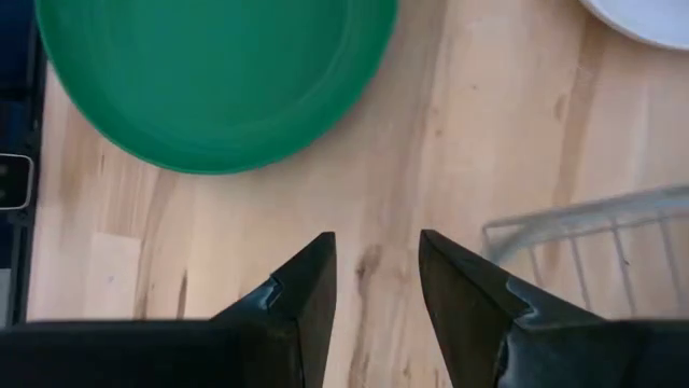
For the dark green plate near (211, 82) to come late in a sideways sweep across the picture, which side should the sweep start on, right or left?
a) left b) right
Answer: b
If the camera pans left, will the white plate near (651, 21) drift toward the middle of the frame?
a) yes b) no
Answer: b
